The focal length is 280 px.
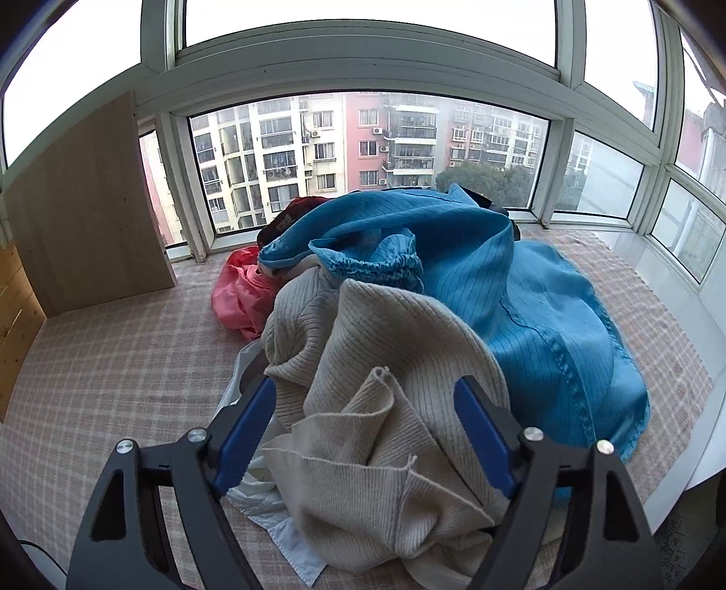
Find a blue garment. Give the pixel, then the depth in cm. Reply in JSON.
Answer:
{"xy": [522, 309], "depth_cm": 18.9}

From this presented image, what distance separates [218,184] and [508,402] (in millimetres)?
620

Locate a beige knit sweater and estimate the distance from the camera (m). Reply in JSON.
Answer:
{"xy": [372, 345], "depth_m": 0.167}

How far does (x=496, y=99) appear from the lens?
433 millimetres

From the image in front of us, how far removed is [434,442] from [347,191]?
1.814 ft

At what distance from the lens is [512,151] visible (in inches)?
22.34

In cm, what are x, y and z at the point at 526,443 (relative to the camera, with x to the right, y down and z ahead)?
(4.9, 4.2, 6.6)

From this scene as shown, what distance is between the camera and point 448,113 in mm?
488

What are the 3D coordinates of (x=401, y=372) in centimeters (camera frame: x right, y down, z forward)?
(2.2, 4.1, 16.1)

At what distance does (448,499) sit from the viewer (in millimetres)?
122

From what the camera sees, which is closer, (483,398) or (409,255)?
(483,398)

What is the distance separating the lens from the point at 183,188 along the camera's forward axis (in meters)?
0.439

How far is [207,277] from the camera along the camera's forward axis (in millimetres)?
506

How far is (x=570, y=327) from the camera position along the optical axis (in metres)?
0.188

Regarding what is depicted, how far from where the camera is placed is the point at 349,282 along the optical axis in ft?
0.572

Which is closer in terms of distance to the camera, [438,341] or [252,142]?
[438,341]

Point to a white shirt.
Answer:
(291, 545)

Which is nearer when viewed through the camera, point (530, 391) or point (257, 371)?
point (530, 391)

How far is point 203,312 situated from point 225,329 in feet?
0.233

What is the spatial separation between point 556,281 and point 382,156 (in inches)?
17.44
